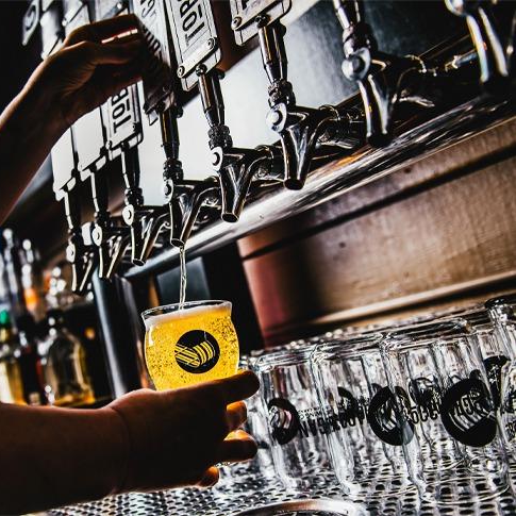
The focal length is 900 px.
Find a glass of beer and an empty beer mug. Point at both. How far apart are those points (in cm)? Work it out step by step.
Glass of beer: at (189, 343), depth ≈ 74.8 cm
Empty beer mug: at (445, 412), depth ≈ 73.1 cm
Gap in the image plane ≈ 21.5 cm
Depth gap = 74.8 - 73.1 = 1.7 cm
Straight-line distance = √(gap in the image plane² + depth gap²) = √(21.5² + 1.7²) = 21.6 cm
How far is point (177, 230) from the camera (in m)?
0.792
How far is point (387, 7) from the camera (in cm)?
97.6
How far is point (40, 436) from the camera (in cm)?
63.0
